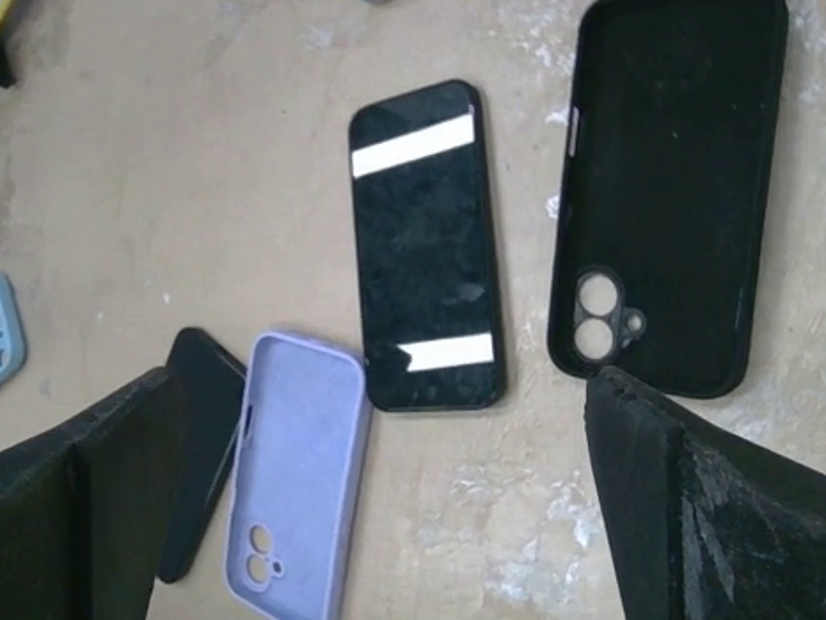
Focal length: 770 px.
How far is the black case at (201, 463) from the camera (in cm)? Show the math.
Physical span ≈ 12.5 cm
Edges: (198, 547), (207, 334)
Span in pixels = √((207 - 198)² + (547 - 334)²) = 213 px
Depth = focal length · physical span / span in pixels = 770 · 12.5 / 213 = 45.2 cm
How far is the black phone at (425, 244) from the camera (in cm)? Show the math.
Physical span ≈ 14.5 cm
Edges: (413, 93), (439, 410)
Span in pixels = √((439 - 413)² + (410 - 93)²) = 318 px
Depth = focal length · physical span / span in pixels = 770 · 14.5 / 318 = 35.1 cm
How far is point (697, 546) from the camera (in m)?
0.096
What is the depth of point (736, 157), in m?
0.276
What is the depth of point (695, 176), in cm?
28.4
